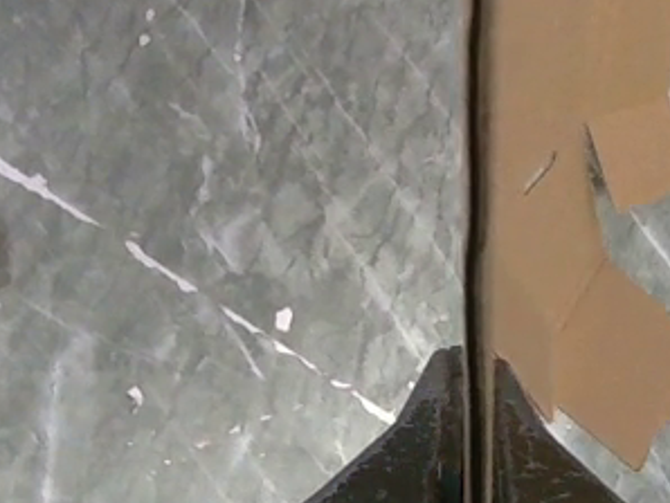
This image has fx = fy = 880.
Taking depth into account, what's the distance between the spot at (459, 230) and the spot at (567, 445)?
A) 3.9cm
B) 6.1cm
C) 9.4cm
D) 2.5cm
C) 9.4cm
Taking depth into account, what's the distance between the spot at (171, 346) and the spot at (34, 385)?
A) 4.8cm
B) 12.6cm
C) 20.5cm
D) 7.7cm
A) 4.8cm
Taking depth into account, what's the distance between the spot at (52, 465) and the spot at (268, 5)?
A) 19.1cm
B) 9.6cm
A) 19.1cm
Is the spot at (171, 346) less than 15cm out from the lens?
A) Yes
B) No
B) No
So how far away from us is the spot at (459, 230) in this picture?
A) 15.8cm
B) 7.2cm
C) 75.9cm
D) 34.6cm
D) 34.6cm
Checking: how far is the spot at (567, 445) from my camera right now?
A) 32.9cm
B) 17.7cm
A) 32.9cm
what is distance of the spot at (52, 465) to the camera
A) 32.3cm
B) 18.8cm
A) 32.3cm
